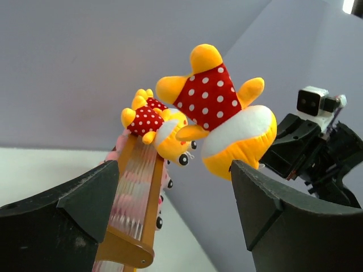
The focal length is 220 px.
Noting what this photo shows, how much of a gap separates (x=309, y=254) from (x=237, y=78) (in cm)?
88.5

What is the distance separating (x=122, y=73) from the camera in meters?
0.696

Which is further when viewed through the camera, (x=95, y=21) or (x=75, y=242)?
(x=95, y=21)

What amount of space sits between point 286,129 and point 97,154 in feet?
2.368

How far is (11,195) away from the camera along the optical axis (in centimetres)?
54.1

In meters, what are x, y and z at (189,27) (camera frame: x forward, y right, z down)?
(0.720, 0.022, -0.363)

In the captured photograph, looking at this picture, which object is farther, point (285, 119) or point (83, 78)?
point (83, 78)

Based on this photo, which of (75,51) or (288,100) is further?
(288,100)

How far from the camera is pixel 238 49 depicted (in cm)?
89.2

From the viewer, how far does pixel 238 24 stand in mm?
849

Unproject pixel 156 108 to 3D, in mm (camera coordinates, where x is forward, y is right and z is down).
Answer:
(612, -74, -85)

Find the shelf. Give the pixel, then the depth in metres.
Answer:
[136,198], 0.411 metres

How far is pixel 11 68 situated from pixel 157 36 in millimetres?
387

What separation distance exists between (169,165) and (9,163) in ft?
1.976

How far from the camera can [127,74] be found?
27.96 inches

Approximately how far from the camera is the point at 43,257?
0.237 ft

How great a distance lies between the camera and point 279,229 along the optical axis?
79 millimetres

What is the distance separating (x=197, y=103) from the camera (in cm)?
28.8
